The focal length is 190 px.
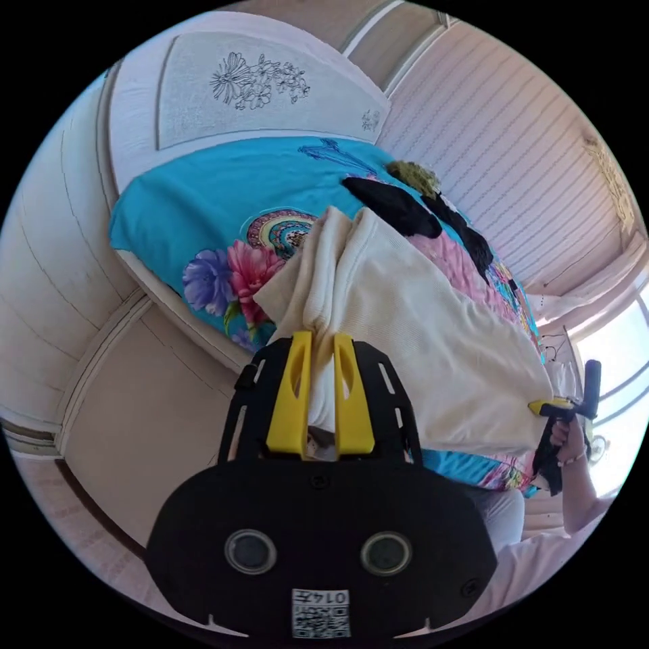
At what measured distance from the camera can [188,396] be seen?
581 millimetres

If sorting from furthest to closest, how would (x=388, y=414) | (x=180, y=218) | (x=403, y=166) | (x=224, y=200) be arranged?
1. (x=403, y=166)
2. (x=224, y=200)
3. (x=180, y=218)
4. (x=388, y=414)

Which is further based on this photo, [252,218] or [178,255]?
[252,218]

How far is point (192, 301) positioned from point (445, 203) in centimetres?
142.5

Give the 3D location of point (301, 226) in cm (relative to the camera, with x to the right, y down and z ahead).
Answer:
(-4.5, -18.5, 30.6)

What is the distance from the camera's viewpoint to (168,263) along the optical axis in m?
0.208

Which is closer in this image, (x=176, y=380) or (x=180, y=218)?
(x=180, y=218)

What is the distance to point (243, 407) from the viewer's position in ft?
0.244

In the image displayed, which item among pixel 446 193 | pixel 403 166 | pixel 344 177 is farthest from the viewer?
pixel 446 193

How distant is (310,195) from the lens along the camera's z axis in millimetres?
370

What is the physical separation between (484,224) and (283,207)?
1977mm

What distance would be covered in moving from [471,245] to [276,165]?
968 millimetres

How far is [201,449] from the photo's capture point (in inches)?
20.95

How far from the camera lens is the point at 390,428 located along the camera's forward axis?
6.6 cm

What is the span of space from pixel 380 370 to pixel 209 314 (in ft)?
0.741

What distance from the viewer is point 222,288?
0.218 meters

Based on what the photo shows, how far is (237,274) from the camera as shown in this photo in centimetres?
21.7

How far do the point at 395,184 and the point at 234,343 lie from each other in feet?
3.153

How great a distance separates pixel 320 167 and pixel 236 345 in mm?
596

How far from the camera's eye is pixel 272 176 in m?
0.349

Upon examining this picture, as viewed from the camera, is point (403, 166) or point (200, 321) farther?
point (403, 166)

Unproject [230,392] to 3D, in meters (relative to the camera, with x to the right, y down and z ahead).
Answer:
(-0.368, 0.232, 0.655)

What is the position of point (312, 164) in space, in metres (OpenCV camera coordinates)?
(-0.043, -0.524, 0.462)
